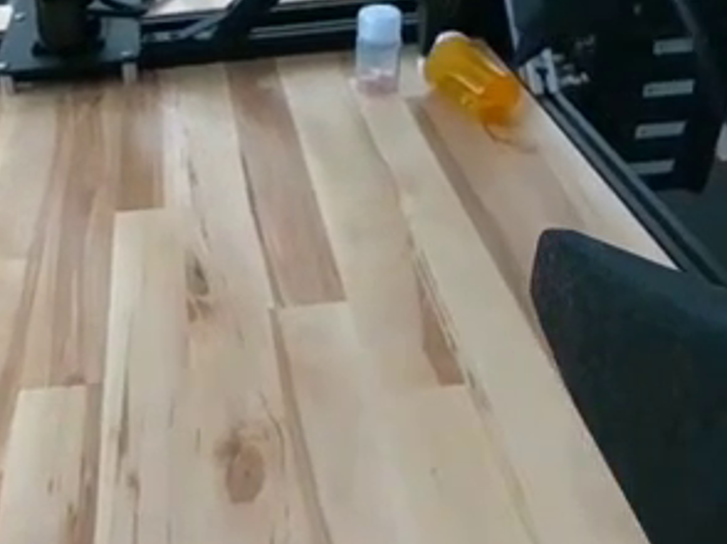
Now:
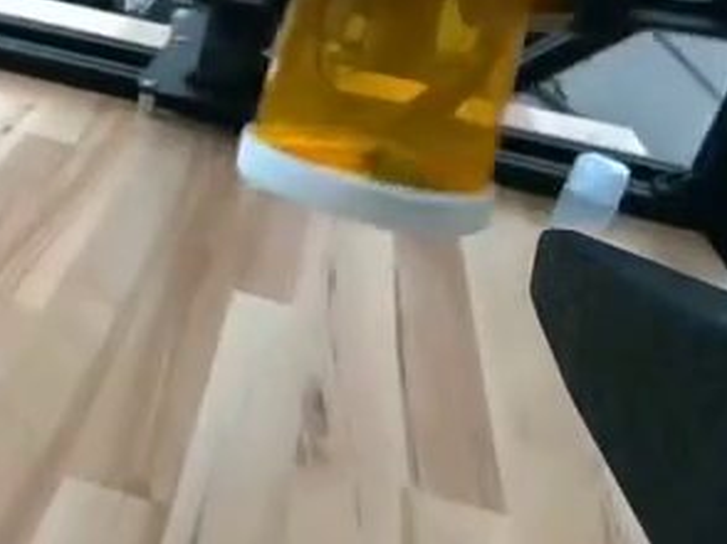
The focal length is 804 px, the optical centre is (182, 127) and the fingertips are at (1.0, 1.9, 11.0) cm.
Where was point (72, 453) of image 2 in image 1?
[21, 372]
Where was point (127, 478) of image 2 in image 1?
[66, 375]
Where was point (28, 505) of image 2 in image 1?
out of view
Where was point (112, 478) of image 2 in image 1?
[55, 379]
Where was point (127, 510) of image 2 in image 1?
[71, 397]
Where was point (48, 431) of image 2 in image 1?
out of view
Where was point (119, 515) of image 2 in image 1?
[66, 403]
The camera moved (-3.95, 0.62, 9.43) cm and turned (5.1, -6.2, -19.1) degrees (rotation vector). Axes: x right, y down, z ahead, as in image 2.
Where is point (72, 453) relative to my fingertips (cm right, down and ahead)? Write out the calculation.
Same point in image 1: (21, 372)
Lens distortion: small
With the camera's turn undone = (21, 372) rotated by (-5.1, 6.2, 19.1) degrees = (22, 392)
Parallax in y = 392 - 453 = -61 px
Pixels from centre = 392 - 127 = 265 px
Depth = (focal length * move down - pixels from centre * move ahead) / parallax = (804 * 0.62 - 265 * 9.43) / (-61) = (498.48 - 2498.95) / (-61) = -2000.47 / (-61) = 32.8 cm
Right of the camera = (x - centre x) * depth / focal length = (72 - 182) * 32.8 / 804 = -4.5 cm
Down from the camera = (y - centre y) * depth / focal length = (453 - 127) * 32.8 / 804 = 13.3 cm
From the fingertips = (right, down, depth) - fingertips = (-4.5, 13.3, 32.8) - (1.0, 1.9, 11.0) = (-5.5, 11.4, 21.8) cm
Between the fingers? no
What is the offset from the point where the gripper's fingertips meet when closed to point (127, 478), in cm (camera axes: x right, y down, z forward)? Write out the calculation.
Same point in image 1: (66, 375)
Lens distortion: small
With the camera's turn undone = (66, 375) rotated by (-5.1, 6.2, 19.1) degrees = (63, 411)
Parallax in y = 411 - 478 = -67 px
Pixels from centre = 411 - 127 = 284 px
Depth = (focal length * move down - pixels from centre * move ahead) / parallax = (804 * 0.62 - 284 * 9.43) / (-67) = (498.48 - 2678.12) / (-67) = -2179.64 / (-67) = 32.5 cm
Right of the camera = (x - centre x) * depth / focal length = (127 - 182) * 32.5 / 804 = -2.2 cm
Down from the camera = (y - centre y) * depth / focal length = (478 - 127) * 32.5 / 804 = 14.2 cm
From the fingertips = (right, down, depth) - fingertips = (-2.2, 14.2, 32.5) - (1.0, 1.9, 11.0) = (-3.2, 12.3, 21.5) cm
Between the fingers? no
